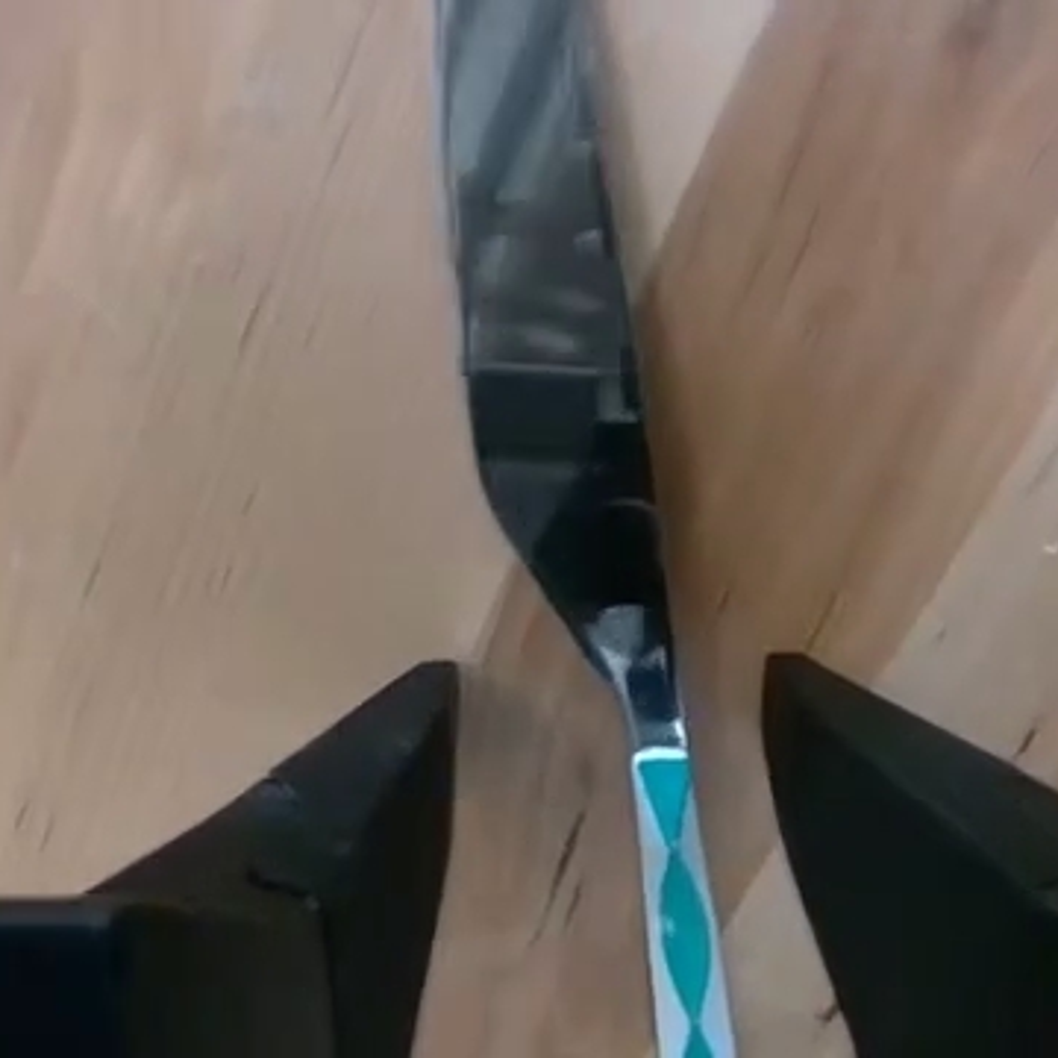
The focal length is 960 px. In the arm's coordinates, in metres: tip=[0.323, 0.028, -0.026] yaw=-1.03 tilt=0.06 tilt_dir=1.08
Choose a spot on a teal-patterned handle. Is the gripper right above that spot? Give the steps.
Teal-patterned handle: pixel (668, 883)
Spot straight below the gripper: (620, 702)
Offset right in the image ≈ 0.004 m
Offset up in the image ≈ -0.014 m
Image right, in the arm's axes = (cos(yaw), sin(yaw)) = (cos(-1.03), sin(-1.03)) = (0.515, -0.857)
Image up, in the arm's axes = (-sin(yaw), cos(yaw)) = (0.857, 0.515)
Move = offset right × image right + offset up × image up = 0.004 × (0.515, -0.857) + (-0.014) × (0.857, 0.515) = (-0.010, -0.011) m
Goal = tip + move = (0.323, 0.028) + (-0.010, -0.011) = (0.313, 0.017) m
Distance to move = √((-0.010)² + (-0.011)²) = 0.015 m
Lined up (within 0.02 m)? 0.015 < 0.02, so yes
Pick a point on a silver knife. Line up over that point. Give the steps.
Silver knife: pixel (542, 324)
Spot straight below the gripper: (620, 702)
Offset right in the image ≈ -0.009 m
Offset up in the image ≈ 0.044 m
Image right, in the arm's axes = (cos(yaw), sin(yaw)) = (cos(-1.03), sin(-1.03)) = (0.515, -0.857)
Image up, in the arm's axes = (-sin(yaw), cos(yaw)) = (0.857, 0.515)
Move = offset right × image right + offset up × image up = -0.009 × (0.515, -0.857) + 0.044 × (0.857, 0.515) = (0.033, 0.030) m
Goal = tip + move = (0.323, 0.028) + (0.033, 0.030) = (0.356, 0.058) m
Distance to move = √(0.033² + 0.030²) = 0.045 m
Lined up before moving (within 0.02 m)? 0.045 ≥ 0.02, so no
